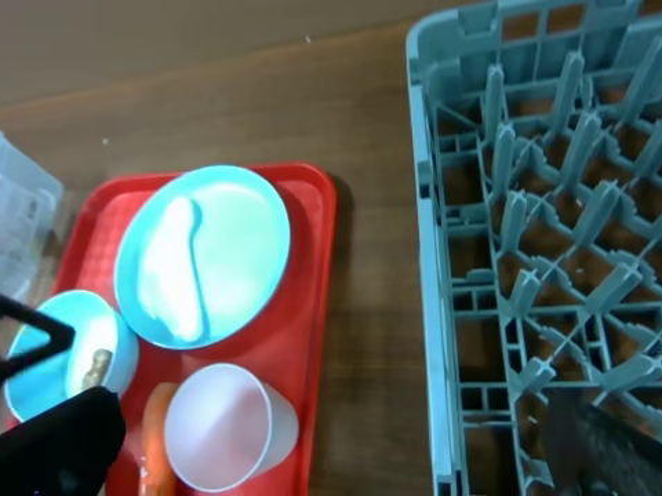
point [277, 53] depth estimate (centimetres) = 53
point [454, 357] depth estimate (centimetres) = 31
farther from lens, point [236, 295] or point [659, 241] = point [236, 295]
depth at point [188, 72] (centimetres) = 56
